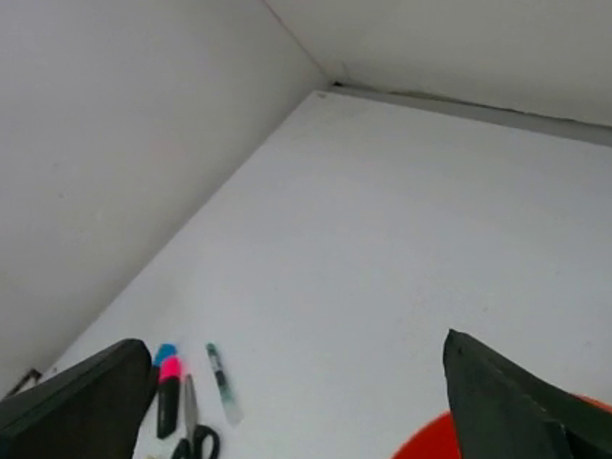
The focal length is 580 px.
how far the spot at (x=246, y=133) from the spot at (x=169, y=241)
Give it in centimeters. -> The distance of the spot at (x=246, y=133) from the spot at (x=169, y=241) is about 23.4 cm.
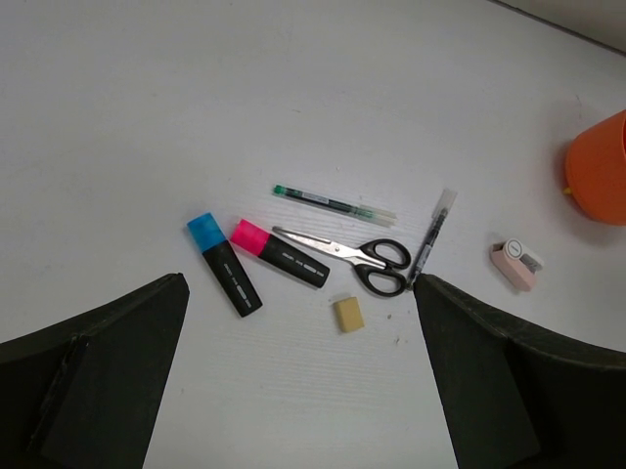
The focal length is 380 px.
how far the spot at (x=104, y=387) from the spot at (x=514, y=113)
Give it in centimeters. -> The distance of the spot at (x=104, y=387) from the spot at (x=514, y=113) is about 59.5 cm.
